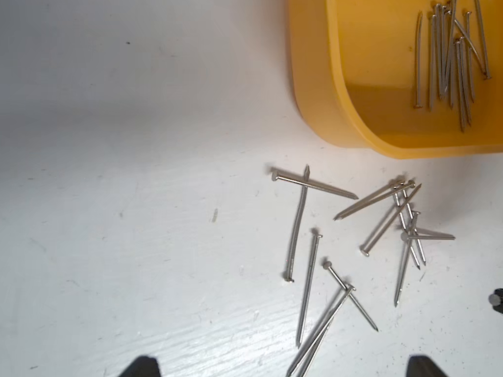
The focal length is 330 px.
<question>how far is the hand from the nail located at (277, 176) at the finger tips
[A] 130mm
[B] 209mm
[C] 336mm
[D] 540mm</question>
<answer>A</answer>
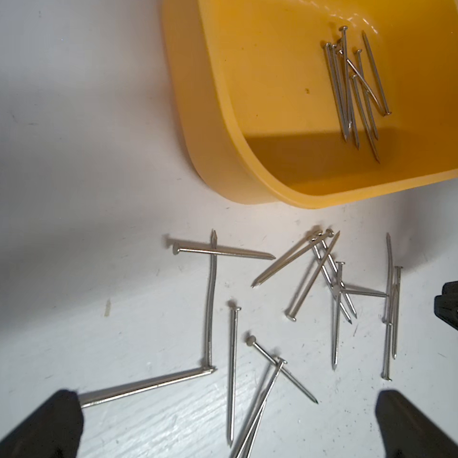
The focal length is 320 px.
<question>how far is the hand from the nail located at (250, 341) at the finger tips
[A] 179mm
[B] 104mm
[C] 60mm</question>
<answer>B</answer>
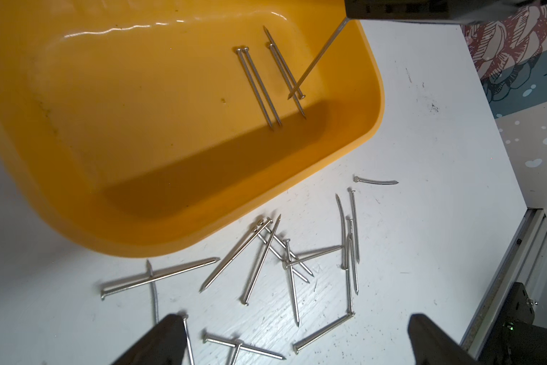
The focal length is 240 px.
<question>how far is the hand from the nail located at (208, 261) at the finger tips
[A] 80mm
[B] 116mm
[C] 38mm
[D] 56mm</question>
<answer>B</answer>
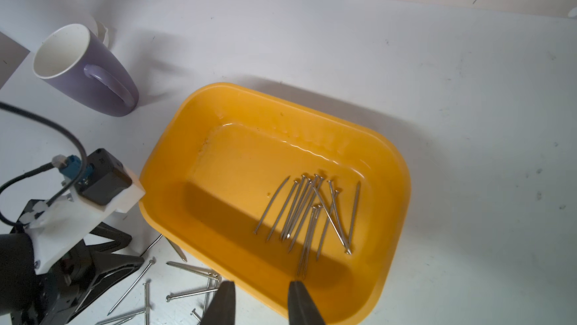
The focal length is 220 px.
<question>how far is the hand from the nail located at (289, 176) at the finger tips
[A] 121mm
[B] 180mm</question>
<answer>B</answer>
